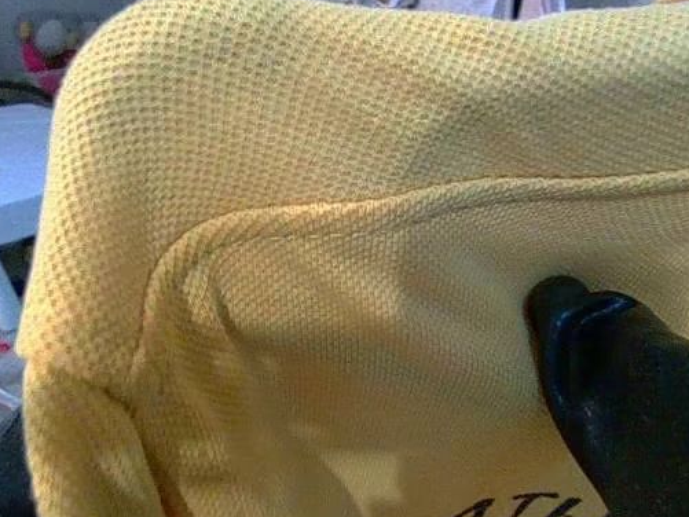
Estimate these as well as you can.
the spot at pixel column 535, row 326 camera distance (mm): 90
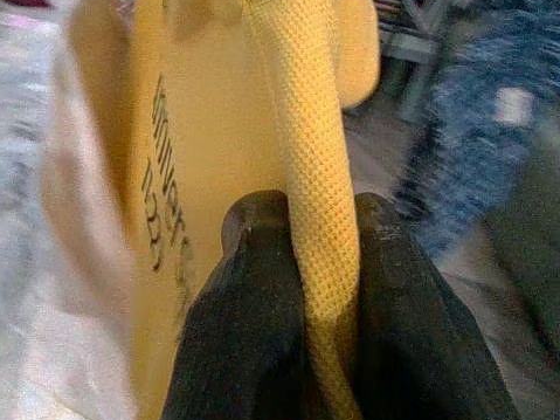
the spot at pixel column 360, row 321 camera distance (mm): 67
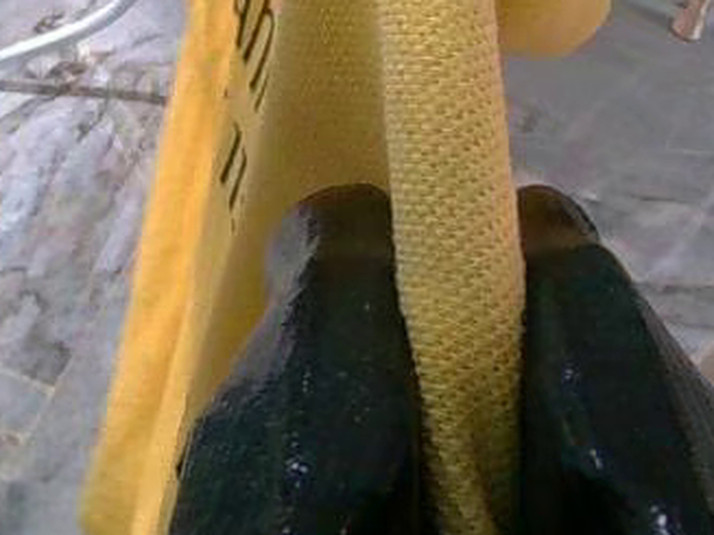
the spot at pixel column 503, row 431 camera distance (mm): 66
